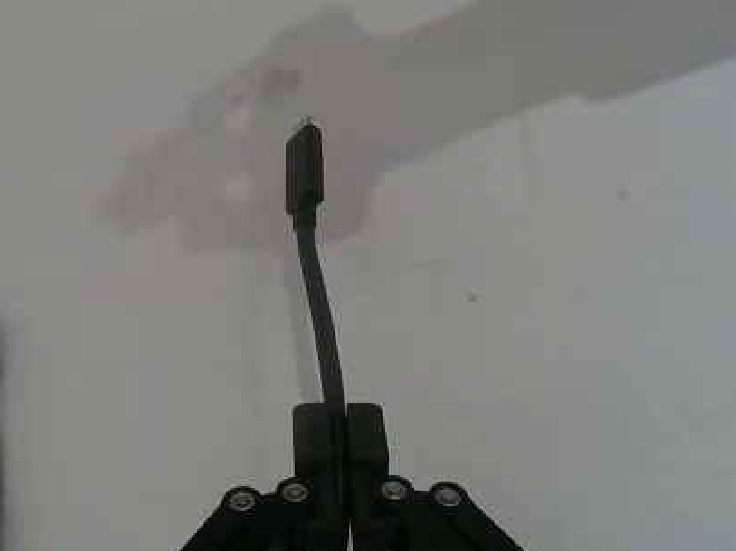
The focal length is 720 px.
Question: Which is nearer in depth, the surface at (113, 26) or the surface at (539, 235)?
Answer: The surface at (539, 235)

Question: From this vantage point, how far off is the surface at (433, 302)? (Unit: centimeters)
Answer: 21.9 cm

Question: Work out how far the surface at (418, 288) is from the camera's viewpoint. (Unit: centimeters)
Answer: 22.3 cm

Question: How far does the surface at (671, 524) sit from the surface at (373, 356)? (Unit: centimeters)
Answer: 9.0 cm

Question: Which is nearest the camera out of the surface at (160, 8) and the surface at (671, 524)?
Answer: The surface at (671, 524)

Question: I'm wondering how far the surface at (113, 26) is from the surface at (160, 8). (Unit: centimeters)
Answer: 2.4 cm

